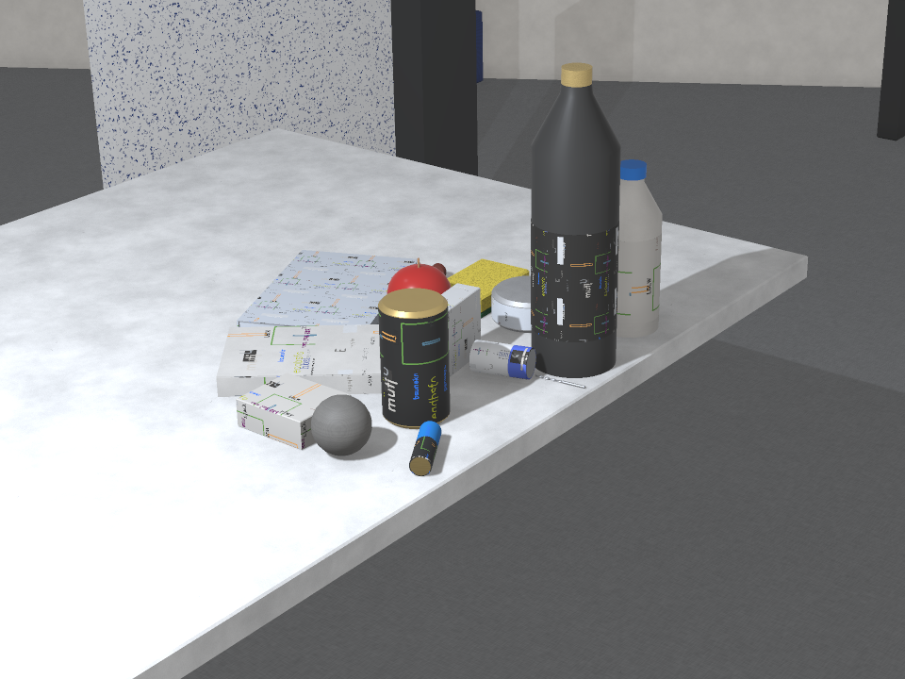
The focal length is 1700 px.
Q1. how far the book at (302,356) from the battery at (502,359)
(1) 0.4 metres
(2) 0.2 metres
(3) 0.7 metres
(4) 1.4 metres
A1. 2

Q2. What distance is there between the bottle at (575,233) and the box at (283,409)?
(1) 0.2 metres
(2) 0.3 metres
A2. 2

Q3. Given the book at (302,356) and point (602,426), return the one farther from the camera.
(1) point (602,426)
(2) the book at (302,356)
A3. 1

